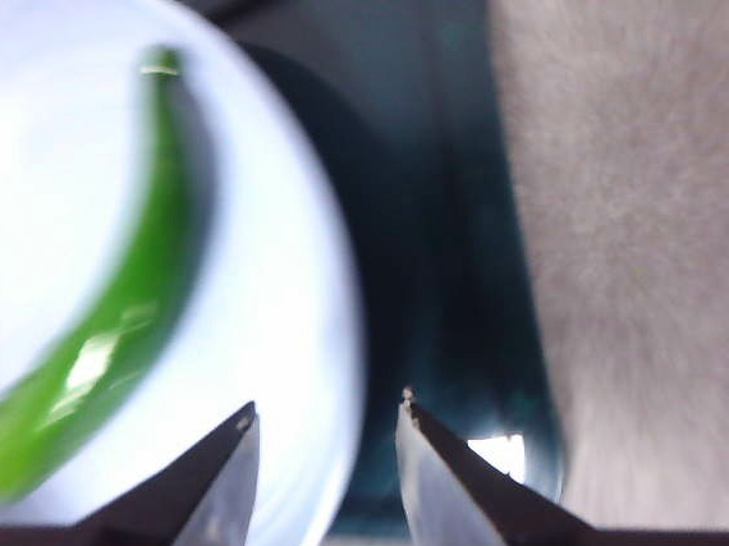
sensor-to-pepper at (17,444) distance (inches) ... 7.3
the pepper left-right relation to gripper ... left
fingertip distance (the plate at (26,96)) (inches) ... 6.3
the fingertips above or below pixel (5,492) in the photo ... above
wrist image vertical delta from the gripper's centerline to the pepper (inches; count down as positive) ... +1.4
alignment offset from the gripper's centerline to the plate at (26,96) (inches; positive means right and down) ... -4.1, -2.7
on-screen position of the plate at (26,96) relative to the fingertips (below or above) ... above
